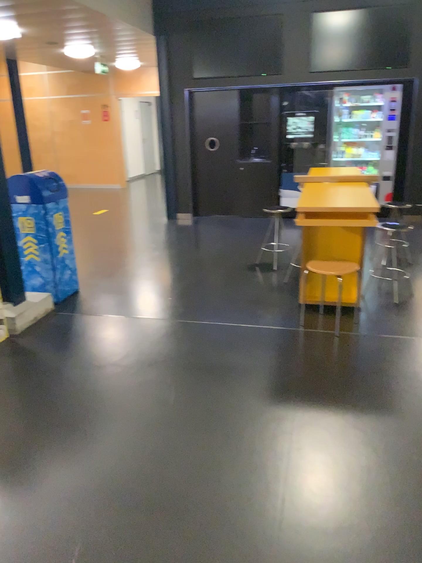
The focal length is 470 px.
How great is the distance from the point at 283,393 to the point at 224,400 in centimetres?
33

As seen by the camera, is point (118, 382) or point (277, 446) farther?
point (118, 382)

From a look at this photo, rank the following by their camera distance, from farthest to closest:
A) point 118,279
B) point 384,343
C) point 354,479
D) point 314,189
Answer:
1. point 118,279
2. point 314,189
3. point 384,343
4. point 354,479

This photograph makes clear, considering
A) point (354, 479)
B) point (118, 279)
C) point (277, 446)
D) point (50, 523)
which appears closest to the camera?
point (50, 523)

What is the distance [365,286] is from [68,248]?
2494 mm

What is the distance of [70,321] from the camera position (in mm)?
3600

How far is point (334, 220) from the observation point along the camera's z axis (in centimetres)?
315

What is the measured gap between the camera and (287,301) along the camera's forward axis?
3.84 meters

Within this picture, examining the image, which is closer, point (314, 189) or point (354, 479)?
point (354, 479)

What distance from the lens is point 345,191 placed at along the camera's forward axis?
3.43 meters

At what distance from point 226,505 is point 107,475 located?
54 centimetres

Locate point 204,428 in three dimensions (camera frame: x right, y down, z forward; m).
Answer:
(-0.03, 0.75, 2.29)

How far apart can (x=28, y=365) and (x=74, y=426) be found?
794 millimetres

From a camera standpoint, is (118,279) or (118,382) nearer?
(118,382)

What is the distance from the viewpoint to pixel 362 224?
325 centimetres

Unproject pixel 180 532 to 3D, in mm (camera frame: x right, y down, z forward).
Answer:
(-110, 947, 1725)

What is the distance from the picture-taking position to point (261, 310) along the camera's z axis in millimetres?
3676

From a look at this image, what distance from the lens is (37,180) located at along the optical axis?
378cm

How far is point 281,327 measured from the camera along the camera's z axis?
3367mm

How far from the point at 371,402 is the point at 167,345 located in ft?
4.41

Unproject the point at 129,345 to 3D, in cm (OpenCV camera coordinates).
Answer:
(-55, 47, 318)

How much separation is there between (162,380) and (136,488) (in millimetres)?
840

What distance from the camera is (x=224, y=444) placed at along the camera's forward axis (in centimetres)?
218
